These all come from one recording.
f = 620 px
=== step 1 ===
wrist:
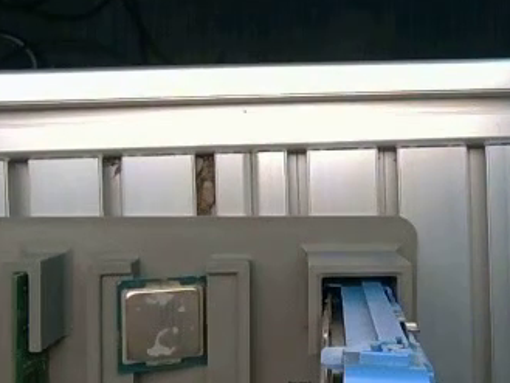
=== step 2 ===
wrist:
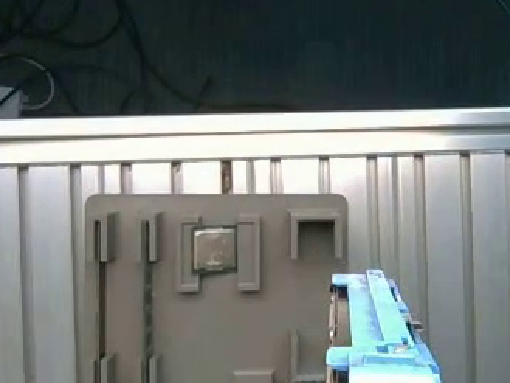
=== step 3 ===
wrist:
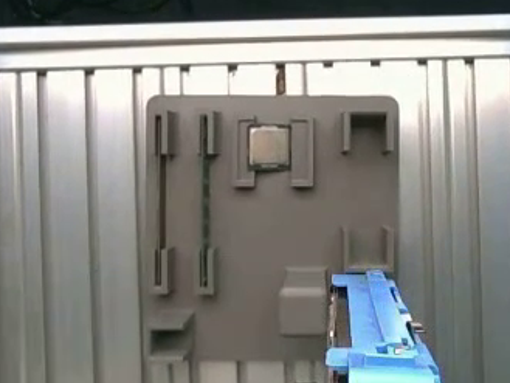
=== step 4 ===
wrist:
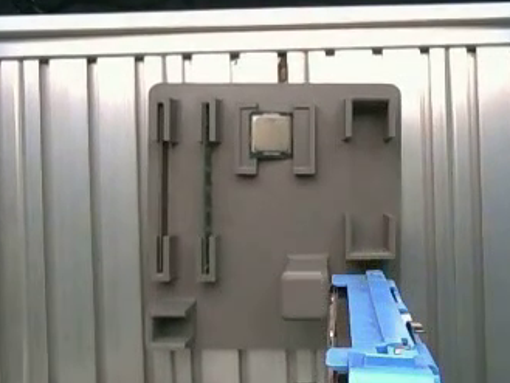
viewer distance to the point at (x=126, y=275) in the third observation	21.0 in
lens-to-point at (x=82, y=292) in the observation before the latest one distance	21.2 in
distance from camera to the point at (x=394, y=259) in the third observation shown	20.0 in
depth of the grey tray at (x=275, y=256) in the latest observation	20.0 in
